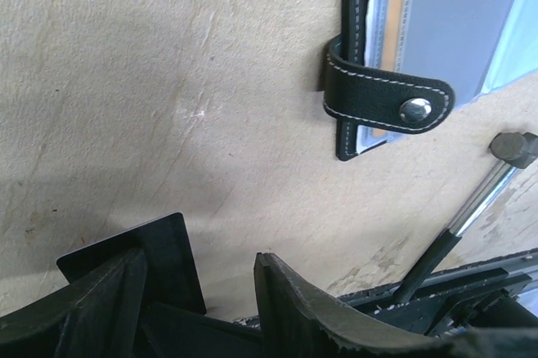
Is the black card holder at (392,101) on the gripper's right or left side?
Right
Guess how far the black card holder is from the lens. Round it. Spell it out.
Twelve centimetres
